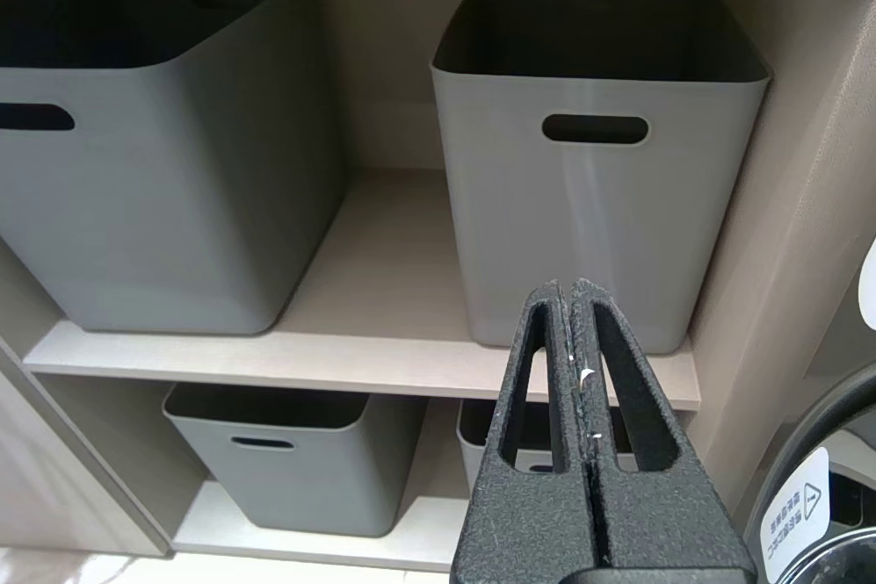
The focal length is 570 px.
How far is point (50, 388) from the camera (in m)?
0.635
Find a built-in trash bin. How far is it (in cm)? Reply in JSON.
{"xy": [305, 450], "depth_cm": 70.5}
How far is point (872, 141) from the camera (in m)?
0.331
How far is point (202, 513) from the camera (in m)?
0.905
